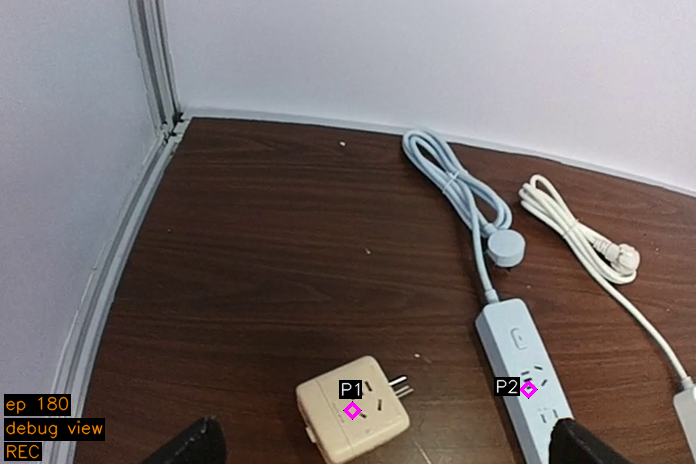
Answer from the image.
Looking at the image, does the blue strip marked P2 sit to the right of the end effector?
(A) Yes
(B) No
A
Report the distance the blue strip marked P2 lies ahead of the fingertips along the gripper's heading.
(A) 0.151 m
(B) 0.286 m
A
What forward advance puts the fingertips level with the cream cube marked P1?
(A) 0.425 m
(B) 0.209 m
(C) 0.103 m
C
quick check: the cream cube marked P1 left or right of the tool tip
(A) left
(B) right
A
